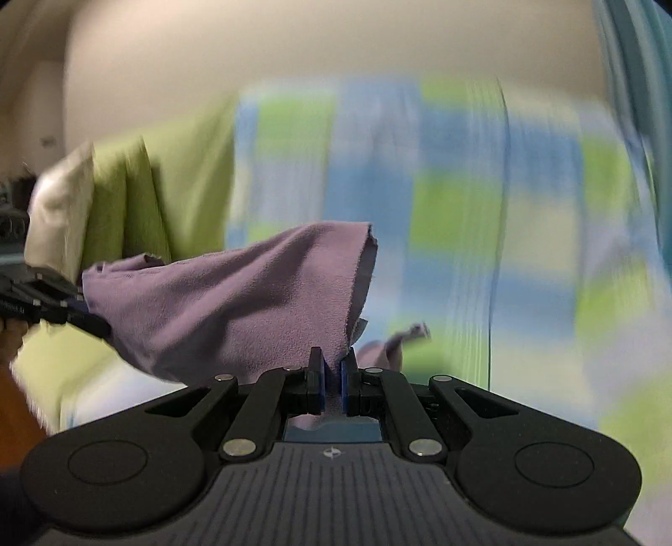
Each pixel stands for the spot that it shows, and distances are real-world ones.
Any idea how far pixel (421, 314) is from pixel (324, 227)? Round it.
Roughly 43 cm.
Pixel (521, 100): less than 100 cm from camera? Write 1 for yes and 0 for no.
1
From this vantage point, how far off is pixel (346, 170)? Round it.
The depth is 56 cm.
